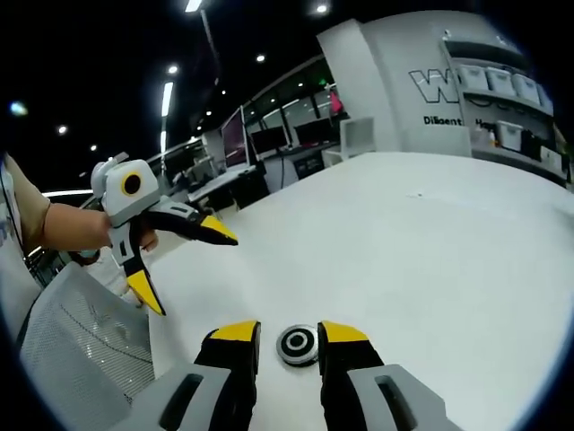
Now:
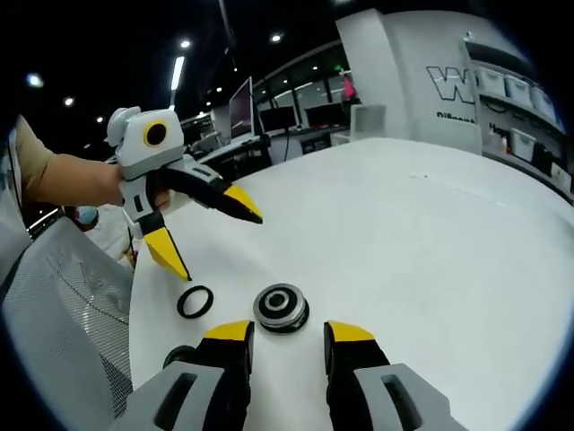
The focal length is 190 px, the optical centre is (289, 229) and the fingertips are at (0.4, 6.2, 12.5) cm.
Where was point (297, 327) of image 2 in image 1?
[313, 361]
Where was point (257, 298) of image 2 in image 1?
[280, 337]
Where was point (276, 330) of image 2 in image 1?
[296, 365]
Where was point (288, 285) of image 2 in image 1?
[303, 325]
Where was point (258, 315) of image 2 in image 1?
[280, 352]
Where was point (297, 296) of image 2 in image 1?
[313, 335]
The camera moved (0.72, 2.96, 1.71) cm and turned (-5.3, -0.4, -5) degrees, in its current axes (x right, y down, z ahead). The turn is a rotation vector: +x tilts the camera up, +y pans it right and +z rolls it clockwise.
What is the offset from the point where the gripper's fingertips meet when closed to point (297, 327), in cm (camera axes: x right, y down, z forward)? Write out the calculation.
Match in image 1: (313, 361)
Lens distortion: too large to triangulate
Estimated depth ~ 13.2 cm
Right of the camera ~ 0.6 cm
Down from the camera ~ 7.5 cm
From the fingertips = (right, down, depth) - fingertips = (0.6, 7.5, 13.2) - (0.4, 6.2, 12.5) = (0.2, 1.3, 0.7) cm
Between the fingers? maybe
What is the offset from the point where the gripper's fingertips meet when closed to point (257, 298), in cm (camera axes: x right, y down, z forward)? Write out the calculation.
Match in image 1: (280, 337)
Lens distortion: too large to triangulate
Estimated depth ~ 14.9 cm
Right of the camera ~ -2.6 cm
Down from the camera ~ 5.7 cm
From the fingertips = (right, down, depth) - fingertips = (-2.6, 5.7, 14.9) - (0.4, 6.2, 12.5) = (-3.0, -0.5, 2.4) cm
Between the fingers? no
